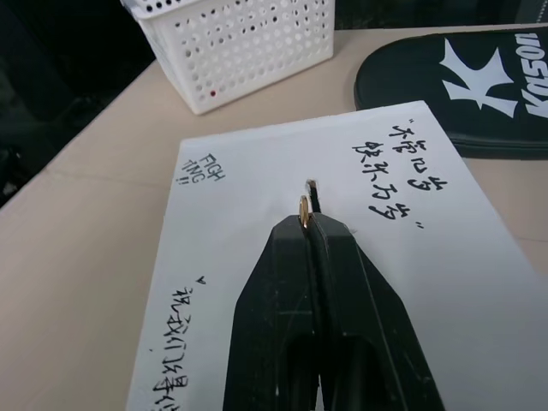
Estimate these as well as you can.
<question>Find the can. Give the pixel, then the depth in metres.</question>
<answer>Not in the image.</answer>
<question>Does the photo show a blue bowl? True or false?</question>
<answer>False.</answer>
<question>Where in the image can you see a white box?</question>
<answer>[244, 58]</answer>
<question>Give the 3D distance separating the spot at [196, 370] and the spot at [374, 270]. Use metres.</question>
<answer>0.055</answer>
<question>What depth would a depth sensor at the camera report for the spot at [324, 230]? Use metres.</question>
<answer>0.079</answer>
